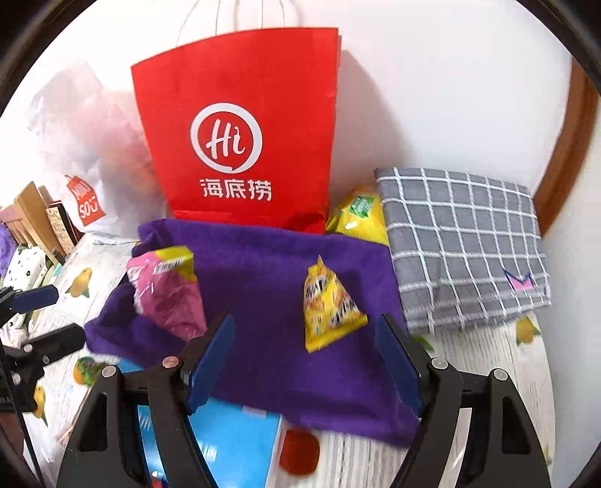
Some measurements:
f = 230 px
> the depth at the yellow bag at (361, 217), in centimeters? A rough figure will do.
30 cm
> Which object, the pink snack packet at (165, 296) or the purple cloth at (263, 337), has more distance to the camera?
the purple cloth
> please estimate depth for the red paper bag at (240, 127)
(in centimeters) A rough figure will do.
20 cm
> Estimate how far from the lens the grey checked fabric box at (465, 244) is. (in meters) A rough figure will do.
0.27 m
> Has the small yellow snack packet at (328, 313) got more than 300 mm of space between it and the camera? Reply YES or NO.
NO
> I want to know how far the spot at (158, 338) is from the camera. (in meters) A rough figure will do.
0.21 m
